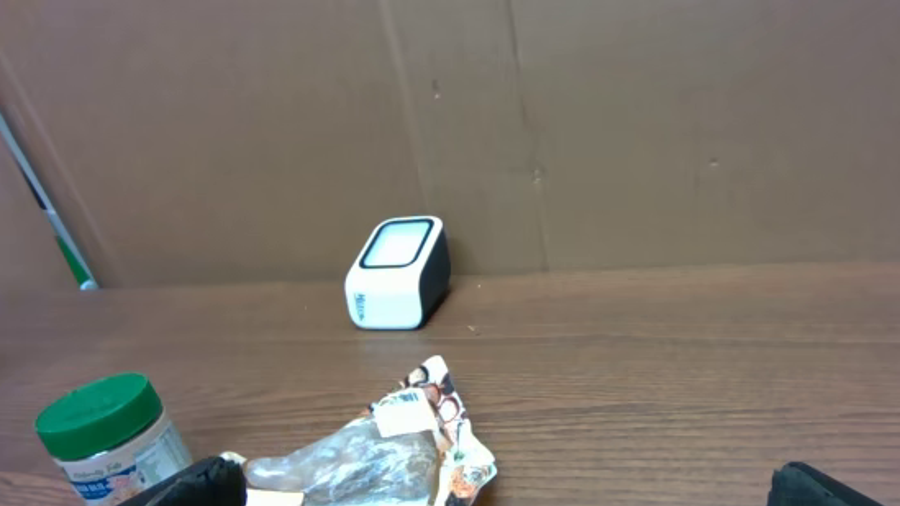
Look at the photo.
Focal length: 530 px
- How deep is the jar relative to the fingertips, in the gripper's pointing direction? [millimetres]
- Around 198 millimetres to go.
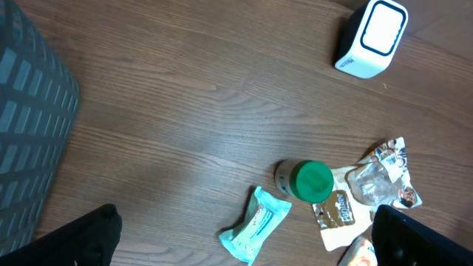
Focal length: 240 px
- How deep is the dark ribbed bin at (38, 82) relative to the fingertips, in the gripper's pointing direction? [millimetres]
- Around 166 millimetres to go.
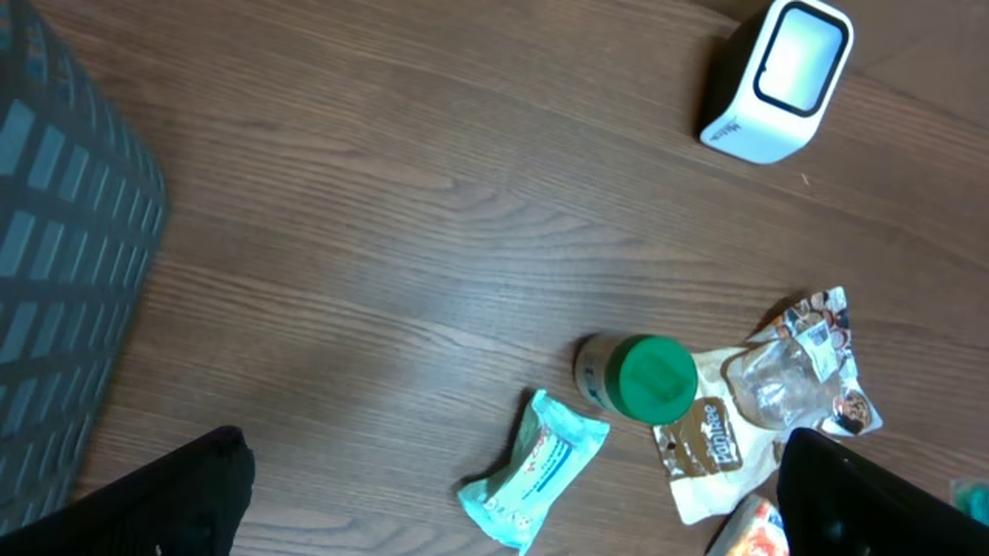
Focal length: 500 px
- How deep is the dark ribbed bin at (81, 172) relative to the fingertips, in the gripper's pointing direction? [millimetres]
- Around 167 millimetres to go.
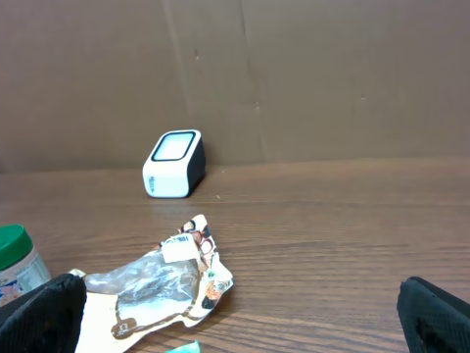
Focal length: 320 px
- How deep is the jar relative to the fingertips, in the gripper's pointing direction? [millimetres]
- Around 197 millimetres to go.
